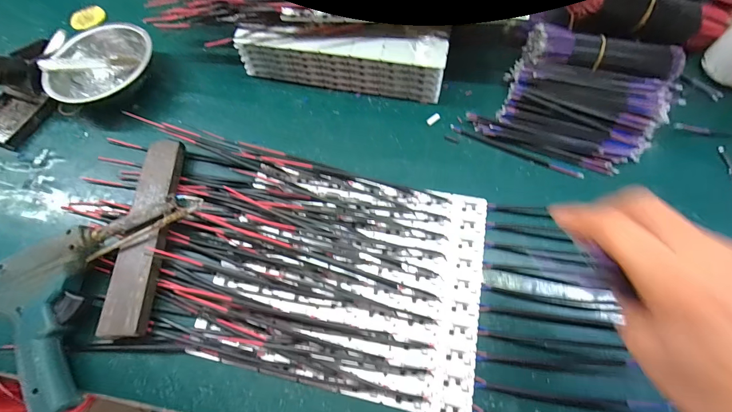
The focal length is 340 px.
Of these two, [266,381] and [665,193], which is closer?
[266,381]

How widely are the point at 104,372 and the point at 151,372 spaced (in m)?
0.042

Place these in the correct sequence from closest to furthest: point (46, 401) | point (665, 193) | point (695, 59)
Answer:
point (46, 401) → point (665, 193) → point (695, 59)

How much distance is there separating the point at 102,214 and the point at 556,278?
452mm

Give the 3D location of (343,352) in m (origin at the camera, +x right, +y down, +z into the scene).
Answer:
(-0.019, 0.125, 0.289)

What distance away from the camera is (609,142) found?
35.5 cm

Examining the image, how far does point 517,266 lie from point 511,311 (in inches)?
1.62

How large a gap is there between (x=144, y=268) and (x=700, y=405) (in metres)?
0.386

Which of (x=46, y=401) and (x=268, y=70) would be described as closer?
(x=46, y=401)

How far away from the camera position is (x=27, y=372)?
0.269 meters

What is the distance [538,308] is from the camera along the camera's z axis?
11.73 inches

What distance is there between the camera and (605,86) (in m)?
0.362

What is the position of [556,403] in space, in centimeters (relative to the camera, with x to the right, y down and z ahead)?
(14.9, 15.4, 26.4)

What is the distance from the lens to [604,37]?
1.206 feet

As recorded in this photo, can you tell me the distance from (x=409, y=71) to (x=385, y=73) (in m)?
0.029

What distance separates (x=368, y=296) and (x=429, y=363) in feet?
0.244

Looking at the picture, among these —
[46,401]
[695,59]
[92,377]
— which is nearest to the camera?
[46,401]

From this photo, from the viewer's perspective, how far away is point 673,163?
34.7 cm

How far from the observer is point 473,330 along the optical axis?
290 mm

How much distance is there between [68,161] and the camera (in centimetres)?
39.3

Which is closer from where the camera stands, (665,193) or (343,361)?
(343,361)

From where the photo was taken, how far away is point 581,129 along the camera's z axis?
1.185ft

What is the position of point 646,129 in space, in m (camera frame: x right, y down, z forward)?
(0.288, -0.079, 0.347)
